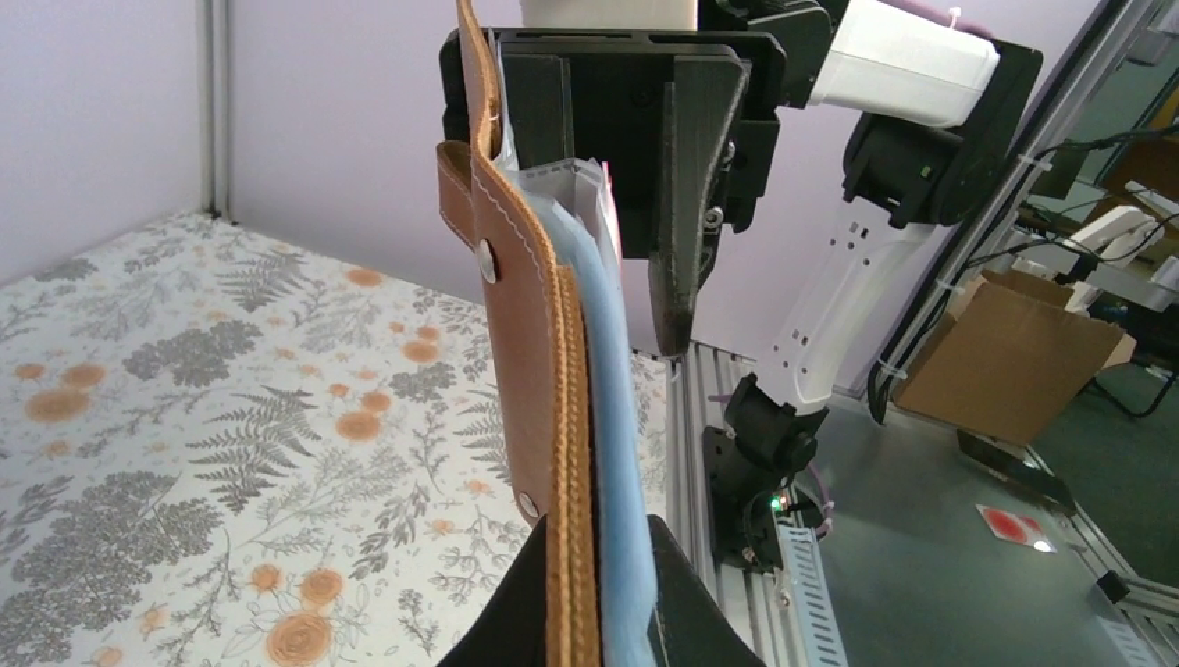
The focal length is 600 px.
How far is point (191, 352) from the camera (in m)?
0.60
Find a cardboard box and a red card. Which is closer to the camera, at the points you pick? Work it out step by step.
Cardboard box: at (1012, 353), depth ≈ 87.0 cm
Red card: at (1017, 528), depth ≈ 75.9 cm
Depths: 75.9 < 87.0
Closer: red card
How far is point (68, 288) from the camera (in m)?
0.62
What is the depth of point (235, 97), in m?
0.81
